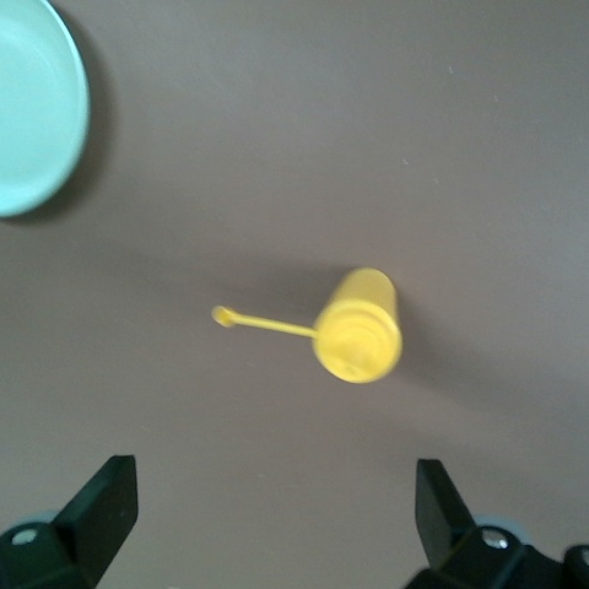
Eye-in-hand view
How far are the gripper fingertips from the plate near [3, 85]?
About 17.2 inches straight-line.

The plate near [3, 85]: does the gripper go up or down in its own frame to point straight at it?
Shift up.

